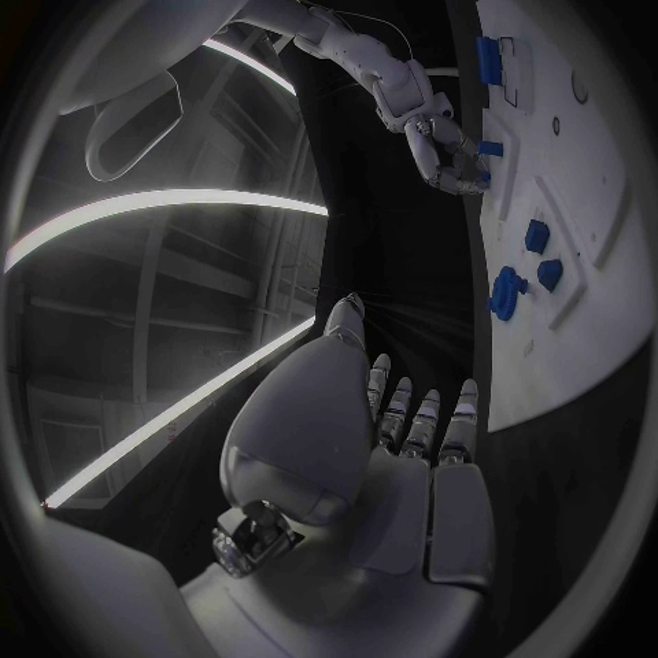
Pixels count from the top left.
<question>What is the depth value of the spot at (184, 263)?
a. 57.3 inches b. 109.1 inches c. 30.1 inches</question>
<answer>a</answer>
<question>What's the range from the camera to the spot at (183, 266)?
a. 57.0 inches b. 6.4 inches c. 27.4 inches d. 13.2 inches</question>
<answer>a</answer>
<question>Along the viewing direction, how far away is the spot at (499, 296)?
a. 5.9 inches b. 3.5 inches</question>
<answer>a</answer>
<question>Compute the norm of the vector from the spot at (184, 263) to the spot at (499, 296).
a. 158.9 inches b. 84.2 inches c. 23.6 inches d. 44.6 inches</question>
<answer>b</answer>
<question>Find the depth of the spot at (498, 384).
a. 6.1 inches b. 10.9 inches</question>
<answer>a</answer>
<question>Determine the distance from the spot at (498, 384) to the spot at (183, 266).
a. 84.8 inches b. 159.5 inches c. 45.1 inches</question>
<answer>a</answer>
